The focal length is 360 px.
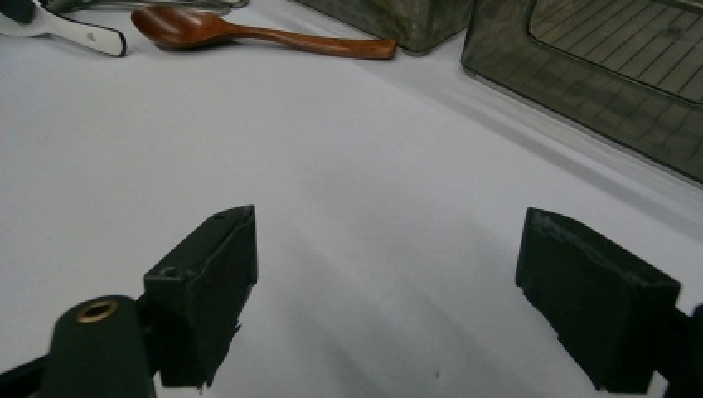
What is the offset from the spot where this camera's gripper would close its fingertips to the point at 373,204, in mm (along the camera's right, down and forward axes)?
(1, -4, 42)

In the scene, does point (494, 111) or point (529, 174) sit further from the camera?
point (494, 111)

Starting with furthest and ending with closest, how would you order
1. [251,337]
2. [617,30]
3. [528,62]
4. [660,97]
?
[617,30] → [528,62] → [660,97] → [251,337]

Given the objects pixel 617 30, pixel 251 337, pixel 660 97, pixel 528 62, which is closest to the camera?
pixel 251 337

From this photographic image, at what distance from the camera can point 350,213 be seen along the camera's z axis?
152 mm

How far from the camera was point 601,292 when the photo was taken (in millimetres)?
70

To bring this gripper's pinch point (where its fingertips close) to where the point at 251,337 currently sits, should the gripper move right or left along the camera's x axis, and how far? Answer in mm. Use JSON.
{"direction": "left", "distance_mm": 43}

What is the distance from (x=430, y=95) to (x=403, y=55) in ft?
0.142

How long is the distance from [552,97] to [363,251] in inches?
4.90

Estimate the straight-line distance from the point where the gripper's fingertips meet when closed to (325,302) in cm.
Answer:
3.9

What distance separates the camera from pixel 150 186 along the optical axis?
0.552 ft

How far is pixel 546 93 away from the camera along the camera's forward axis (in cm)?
17.9

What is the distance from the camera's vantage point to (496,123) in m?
0.183

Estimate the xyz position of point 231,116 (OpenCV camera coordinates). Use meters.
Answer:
(-0.066, -0.045, 0.198)

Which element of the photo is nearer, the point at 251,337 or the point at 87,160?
the point at 251,337

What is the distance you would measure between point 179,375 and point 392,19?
0.219 m

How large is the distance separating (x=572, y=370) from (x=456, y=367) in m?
0.036

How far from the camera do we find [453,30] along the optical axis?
233mm

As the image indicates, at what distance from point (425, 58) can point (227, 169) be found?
138mm

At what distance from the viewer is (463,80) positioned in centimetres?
20.8

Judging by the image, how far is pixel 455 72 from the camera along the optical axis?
0.699ft

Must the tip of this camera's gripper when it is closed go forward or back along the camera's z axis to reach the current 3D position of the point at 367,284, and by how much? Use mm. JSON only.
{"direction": "forward", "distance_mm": 20}

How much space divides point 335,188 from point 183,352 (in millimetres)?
108

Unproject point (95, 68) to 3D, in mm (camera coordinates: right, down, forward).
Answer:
(-172, -87, 240)

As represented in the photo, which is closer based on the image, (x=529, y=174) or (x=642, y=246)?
(x=642, y=246)

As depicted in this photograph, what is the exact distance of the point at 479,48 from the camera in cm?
19.4

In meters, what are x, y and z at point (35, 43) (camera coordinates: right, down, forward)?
(-0.234, -0.115, 0.266)
